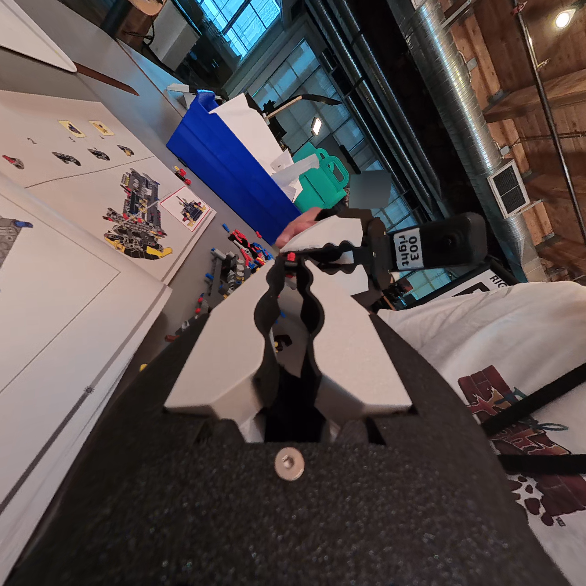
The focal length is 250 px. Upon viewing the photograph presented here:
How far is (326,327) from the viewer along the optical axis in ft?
0.297

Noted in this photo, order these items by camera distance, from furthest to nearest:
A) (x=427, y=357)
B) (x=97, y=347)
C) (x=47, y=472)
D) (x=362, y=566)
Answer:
1. (x=427, y=357)
2. (x=97, y=347)
3. (x=47, y=472)
4. (x=362, y=566)

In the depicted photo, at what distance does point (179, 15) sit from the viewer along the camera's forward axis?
3553 mm

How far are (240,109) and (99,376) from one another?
62.0 centimetres

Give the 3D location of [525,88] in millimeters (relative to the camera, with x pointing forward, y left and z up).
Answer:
(2974, -2812, 2472)

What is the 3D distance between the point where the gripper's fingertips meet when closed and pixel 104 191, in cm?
21.1

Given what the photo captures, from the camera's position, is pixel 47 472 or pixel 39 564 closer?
pixel 39 564

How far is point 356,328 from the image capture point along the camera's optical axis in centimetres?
9.0

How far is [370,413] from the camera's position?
63mm

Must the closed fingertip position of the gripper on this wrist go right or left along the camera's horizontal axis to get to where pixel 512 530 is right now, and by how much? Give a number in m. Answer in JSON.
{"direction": "right", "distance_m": 0.039}

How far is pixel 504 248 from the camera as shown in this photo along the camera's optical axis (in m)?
4.056

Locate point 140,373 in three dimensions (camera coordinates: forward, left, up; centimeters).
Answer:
(7.2, 4.5, -2.4)

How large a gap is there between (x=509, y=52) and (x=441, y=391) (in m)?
4.730

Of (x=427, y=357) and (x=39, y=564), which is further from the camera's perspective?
(x=427, y=357)

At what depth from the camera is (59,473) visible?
0.103 meters

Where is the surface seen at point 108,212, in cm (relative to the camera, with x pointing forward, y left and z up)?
(22.0, 16.5, 7.2)

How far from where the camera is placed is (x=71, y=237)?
0.464 ft

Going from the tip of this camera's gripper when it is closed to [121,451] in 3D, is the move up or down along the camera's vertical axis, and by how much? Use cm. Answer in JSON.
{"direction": "down", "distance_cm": 5.0}

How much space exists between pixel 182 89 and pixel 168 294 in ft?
2.446

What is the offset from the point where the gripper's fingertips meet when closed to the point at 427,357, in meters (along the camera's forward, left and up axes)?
(0.243, -0.216, -0.118)

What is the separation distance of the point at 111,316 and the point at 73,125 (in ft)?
0.836

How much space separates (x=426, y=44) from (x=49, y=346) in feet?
13.402

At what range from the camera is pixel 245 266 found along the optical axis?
338 millimetres

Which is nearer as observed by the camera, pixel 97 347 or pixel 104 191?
pixel 97 347

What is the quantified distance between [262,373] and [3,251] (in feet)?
0.462

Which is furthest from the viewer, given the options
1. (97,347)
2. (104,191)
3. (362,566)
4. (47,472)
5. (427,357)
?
(427,357)

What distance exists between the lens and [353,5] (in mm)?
4085
